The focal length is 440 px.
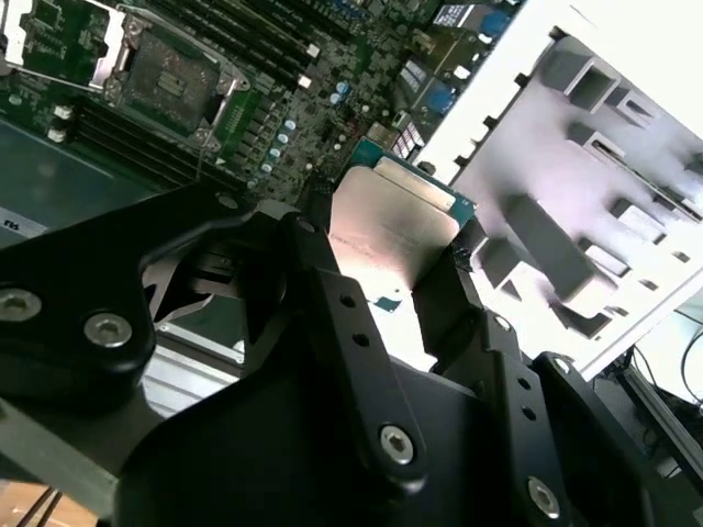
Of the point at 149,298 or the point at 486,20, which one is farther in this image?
the point at 486,20

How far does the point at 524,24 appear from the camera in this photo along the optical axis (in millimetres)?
181

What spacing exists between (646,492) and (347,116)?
0.31m

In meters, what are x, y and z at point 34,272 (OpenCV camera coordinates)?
(-0.048, 0.002, 0.066)

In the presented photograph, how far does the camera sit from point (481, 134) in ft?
1.22

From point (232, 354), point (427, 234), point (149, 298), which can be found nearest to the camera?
point (149, 298)

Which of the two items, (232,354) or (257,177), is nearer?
(232,354)

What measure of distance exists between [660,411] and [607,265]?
109.0 cm

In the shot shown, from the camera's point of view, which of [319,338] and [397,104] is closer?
[319,338]

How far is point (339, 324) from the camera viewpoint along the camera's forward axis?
7.8cm

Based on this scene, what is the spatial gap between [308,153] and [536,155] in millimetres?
197

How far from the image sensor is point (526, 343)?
1.615 ft

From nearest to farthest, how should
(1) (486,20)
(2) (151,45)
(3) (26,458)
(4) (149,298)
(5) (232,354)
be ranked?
(3) (26,458), (4) (149,298), (1) (486,20), (5) (232,354), (2) (151,45)

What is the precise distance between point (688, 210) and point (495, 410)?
15.83 inches

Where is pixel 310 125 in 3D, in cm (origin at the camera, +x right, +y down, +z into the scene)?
(-3.1, -10.8, 34.7)

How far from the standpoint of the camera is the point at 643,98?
1.103ft

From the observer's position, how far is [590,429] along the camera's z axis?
0.310 feet

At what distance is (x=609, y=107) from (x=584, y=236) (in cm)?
12.3

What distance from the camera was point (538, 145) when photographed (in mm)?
372

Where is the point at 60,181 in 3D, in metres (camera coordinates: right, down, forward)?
(-0.226, -0.063, 0.338)

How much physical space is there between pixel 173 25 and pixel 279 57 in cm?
7.8

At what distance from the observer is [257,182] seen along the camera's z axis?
37.0 centimetres

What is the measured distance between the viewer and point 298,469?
61 millimetres
